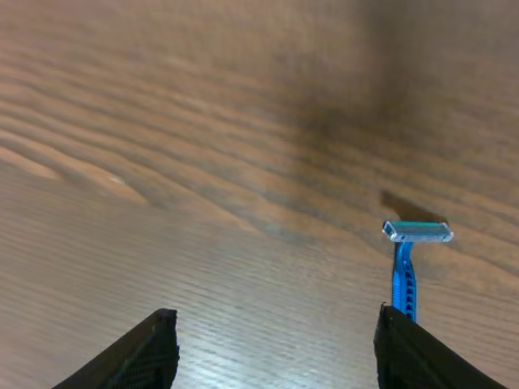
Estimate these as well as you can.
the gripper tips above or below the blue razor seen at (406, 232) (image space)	below
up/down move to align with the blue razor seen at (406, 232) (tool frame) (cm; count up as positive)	-2.8
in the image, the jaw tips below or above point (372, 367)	above
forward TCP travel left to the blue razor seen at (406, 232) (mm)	95
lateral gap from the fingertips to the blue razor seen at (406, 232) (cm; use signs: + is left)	-7.5
